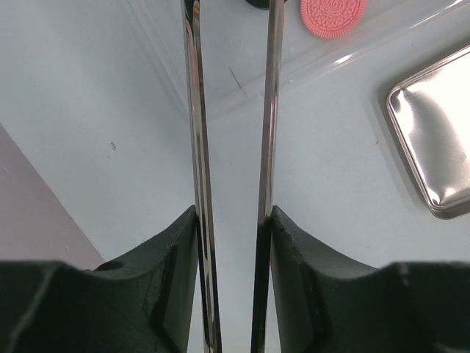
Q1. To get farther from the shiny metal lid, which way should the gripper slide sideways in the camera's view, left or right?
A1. left

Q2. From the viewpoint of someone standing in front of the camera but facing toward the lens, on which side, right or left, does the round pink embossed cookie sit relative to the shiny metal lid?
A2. right

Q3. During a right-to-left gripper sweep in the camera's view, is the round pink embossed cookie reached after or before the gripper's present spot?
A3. before

